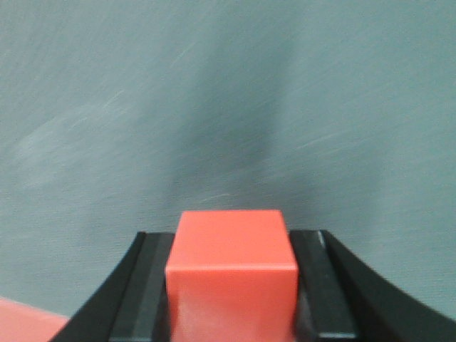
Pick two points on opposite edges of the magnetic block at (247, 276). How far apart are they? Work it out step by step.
Physical size ≈ 3.5 cm
Edge pixels: (166, 276), (297, 276)
Apparent size = 297 - 166 = 131 px
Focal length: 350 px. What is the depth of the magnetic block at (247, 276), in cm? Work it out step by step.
Depth = focal length · physical size / apparent size = 350 · 3.5 / 131 = 9.4 cm
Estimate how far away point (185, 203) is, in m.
0.20
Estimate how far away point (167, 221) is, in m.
0.20
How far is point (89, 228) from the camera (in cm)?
20.2
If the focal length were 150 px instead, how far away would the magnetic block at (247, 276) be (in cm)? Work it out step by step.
Depth = focal length · physical size / apparent size = 150 · 3.5 / 131 = 4.0 cm
